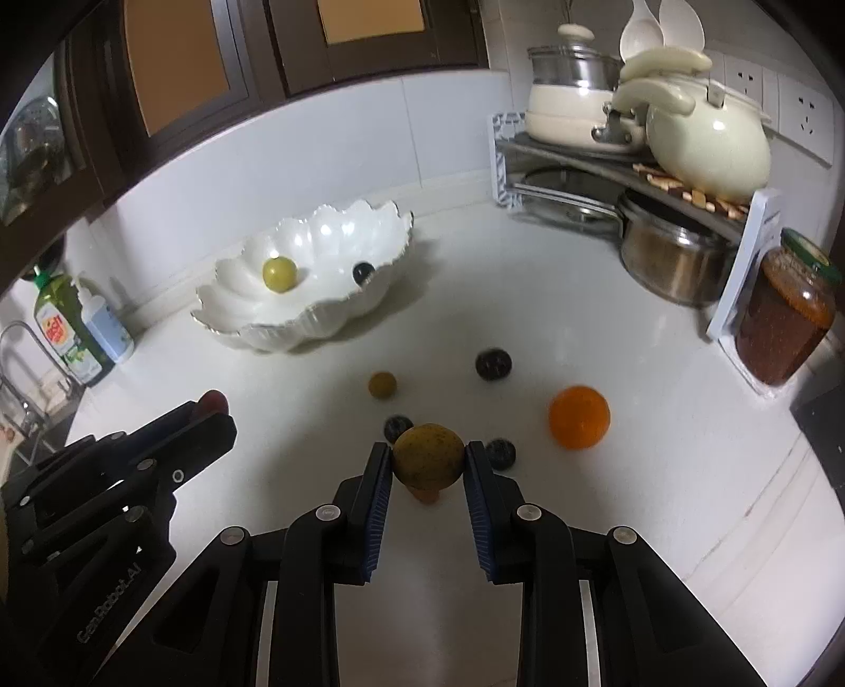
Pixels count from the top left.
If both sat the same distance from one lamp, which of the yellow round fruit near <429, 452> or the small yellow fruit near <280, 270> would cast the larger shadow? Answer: The small yellow fruit.
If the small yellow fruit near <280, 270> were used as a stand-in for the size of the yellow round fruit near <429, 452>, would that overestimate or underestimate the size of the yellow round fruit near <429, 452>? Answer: Overestimate.
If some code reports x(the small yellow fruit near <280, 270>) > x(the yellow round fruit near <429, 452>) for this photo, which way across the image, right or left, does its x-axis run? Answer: Left.
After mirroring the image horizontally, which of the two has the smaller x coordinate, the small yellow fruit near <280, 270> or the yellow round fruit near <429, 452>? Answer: The yellow round fruit.
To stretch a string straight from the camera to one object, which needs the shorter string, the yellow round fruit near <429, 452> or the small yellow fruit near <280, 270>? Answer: The yellow round fruit.
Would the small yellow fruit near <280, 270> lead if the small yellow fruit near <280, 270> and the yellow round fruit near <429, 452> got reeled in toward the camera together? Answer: No.
